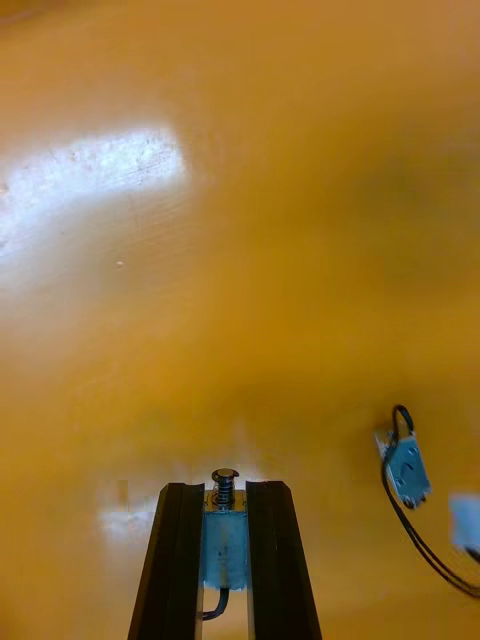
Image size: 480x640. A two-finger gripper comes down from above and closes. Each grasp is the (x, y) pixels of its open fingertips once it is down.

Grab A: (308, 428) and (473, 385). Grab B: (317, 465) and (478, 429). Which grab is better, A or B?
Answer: B

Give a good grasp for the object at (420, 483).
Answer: [[347, 470], [450, 445]]

